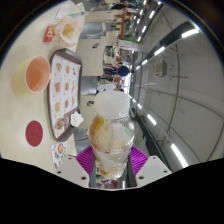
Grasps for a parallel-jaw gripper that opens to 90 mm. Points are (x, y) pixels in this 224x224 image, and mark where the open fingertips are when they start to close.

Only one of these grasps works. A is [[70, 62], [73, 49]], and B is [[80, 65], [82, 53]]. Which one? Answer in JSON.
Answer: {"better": "A", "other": "slips"}

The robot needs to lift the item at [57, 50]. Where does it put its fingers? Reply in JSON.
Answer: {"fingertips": [[67, 47], [70, 61]]}

